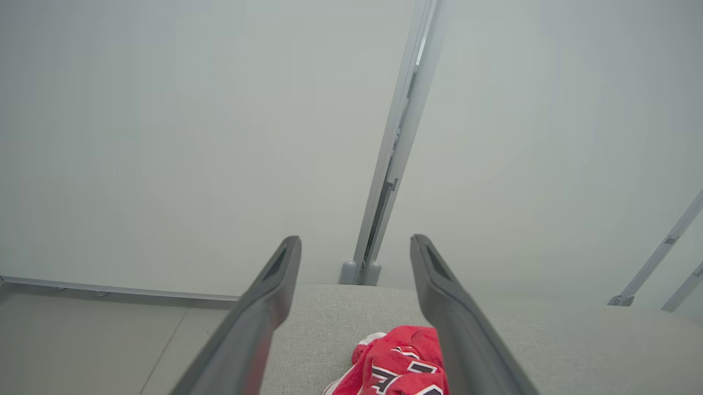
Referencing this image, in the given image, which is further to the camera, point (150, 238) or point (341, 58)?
point (150, 238)

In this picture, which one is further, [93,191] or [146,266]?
[146,266]

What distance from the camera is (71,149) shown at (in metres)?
0.529

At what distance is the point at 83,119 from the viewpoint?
0.506 meters

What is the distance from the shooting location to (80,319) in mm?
634

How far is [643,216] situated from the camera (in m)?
0.733

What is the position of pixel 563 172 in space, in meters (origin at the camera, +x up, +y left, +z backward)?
(0.059, -0.514, -0.635)

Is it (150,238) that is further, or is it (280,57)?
(150,238)

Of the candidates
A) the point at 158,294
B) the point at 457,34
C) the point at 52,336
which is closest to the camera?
the point at 457,34

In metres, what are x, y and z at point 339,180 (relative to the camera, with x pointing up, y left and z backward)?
(0.040, 0.024, -0.643)

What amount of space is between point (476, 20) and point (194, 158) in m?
0.620

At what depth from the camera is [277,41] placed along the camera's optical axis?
1.642 feet

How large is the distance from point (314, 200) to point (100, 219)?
1.641ft

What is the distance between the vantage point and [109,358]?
0.574 meters

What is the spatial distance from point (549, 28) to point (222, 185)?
742 mm

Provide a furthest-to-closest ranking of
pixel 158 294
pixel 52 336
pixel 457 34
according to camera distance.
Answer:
pixel 158 294, pixel 52 336, pixel 457 34

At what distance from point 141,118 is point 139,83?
2.70 inches

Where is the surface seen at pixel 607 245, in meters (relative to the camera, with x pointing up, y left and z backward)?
(-0.143, -0.760, -0.768)

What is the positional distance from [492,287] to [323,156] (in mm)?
614

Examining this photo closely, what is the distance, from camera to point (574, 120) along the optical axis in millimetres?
579

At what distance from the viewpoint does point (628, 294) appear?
78.6 cm

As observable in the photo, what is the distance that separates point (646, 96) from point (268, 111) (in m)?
0.827

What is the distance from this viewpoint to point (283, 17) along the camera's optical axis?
1.583 ft
